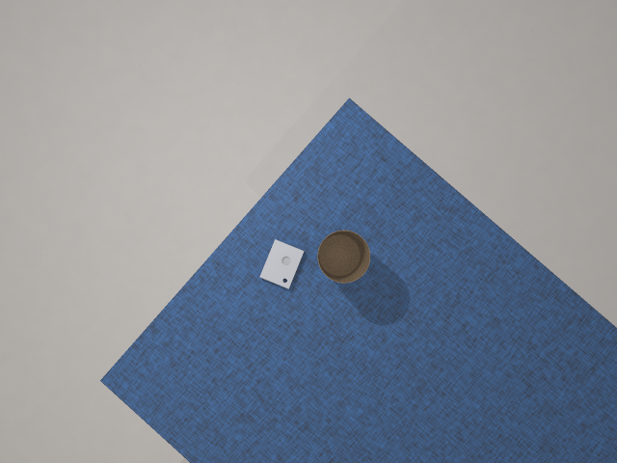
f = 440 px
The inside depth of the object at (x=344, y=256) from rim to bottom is 14 cm.
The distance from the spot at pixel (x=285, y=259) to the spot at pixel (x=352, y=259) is 14 cm.
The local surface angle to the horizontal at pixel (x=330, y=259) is 0°.
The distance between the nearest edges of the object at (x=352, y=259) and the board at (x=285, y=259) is 3 cm.
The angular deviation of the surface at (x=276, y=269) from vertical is 90°.
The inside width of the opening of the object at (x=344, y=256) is 9 cm.
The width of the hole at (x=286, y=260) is 2 cm.
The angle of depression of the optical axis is 88°.
